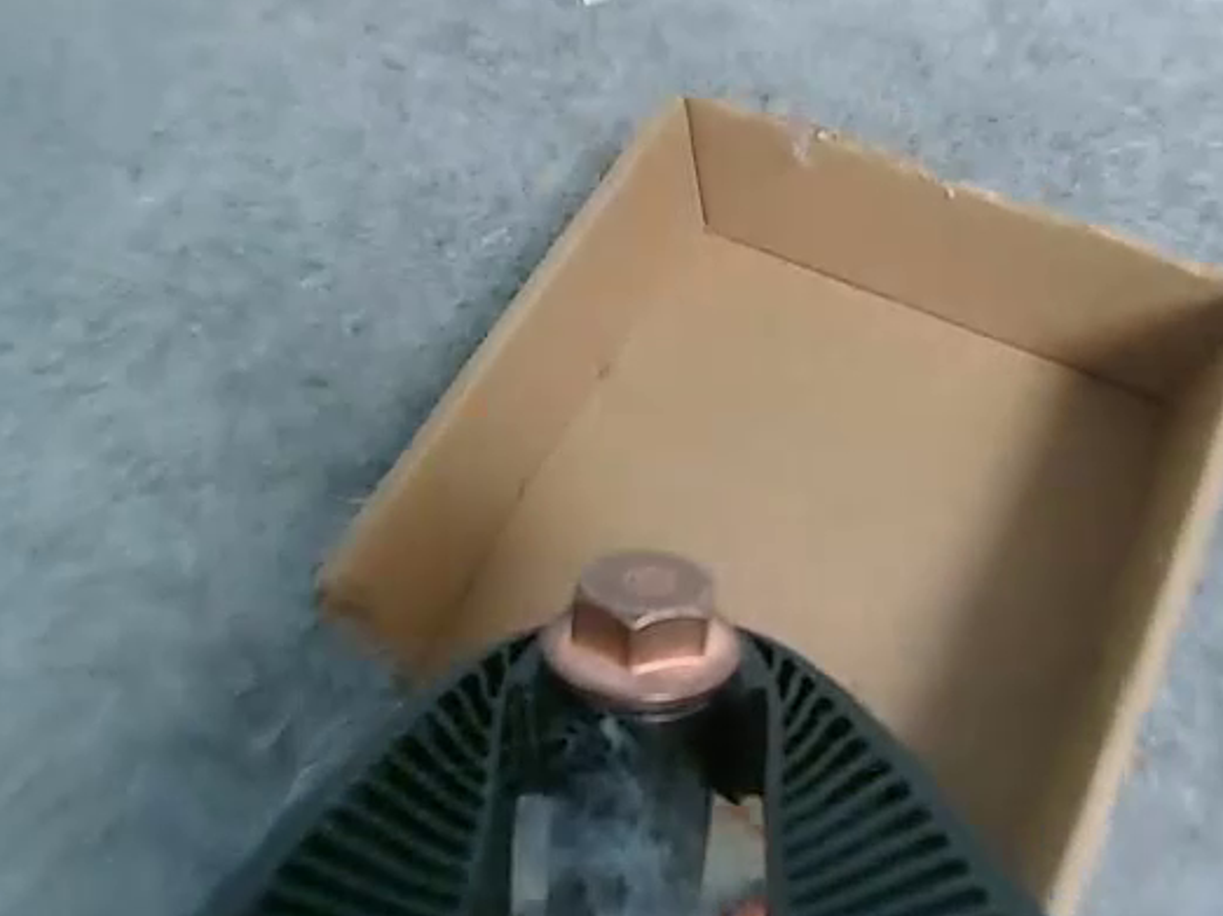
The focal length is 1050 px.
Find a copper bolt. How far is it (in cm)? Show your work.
Position in the image: (640, 638)
Edges: (606, 699), (696, 564)
Span in the image = √((696 − 606)² + (699 − 564)²) = 162 px
Real span ≈ 1.7 cm
Depth = focal length × real span / span in the image = 1050 × 1.7 / 162 = 11.0 cm
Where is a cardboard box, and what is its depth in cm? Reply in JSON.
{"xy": [933, 413], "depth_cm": 27.9}
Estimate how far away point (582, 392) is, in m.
0.280
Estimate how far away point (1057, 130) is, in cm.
33.0
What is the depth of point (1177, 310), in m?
0.248
